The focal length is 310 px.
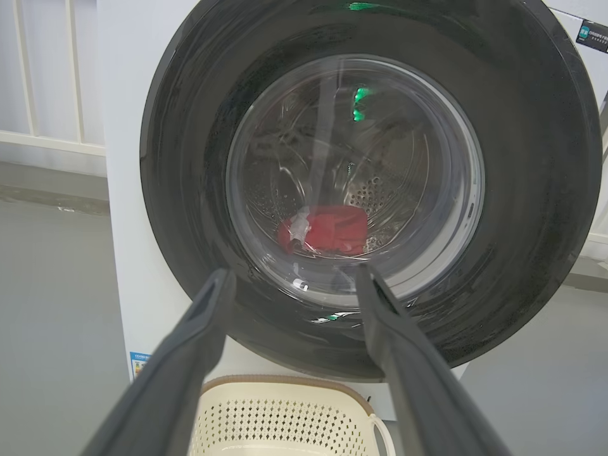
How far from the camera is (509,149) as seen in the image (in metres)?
0.31

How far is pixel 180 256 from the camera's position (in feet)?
1.25

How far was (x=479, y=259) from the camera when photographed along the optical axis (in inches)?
14.07

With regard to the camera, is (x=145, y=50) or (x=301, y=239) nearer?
(x=145, y=50)

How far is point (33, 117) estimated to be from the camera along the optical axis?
3.074 ft

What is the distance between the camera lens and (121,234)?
407 mm

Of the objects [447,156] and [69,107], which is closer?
[447,156]

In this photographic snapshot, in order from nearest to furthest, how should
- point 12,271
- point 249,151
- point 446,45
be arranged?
1. point 446,45
2. point 249,151
3. point 12,271

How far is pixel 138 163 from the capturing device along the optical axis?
1.207 feet

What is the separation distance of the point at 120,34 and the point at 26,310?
708mm

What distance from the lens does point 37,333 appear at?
634mm

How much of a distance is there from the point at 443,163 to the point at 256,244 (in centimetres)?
26.5

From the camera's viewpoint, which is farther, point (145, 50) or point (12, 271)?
point (12, 271)

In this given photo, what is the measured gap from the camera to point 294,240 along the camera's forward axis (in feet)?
1.56

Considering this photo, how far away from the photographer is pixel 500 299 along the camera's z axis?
0.34 meters

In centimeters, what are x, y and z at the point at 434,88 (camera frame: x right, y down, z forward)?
(14.0, -14.9, 32.3)

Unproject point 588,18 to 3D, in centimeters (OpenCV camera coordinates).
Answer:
(31.6, -23.3, 31.2)

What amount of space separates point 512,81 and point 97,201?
1.17 m

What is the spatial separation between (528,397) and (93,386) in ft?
3.04

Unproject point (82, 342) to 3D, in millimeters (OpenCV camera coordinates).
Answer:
(-469, 244, 638)

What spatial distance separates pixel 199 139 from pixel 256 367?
0.37 m

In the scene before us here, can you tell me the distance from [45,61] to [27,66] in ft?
0.19

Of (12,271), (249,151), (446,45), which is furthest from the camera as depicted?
(12,271)
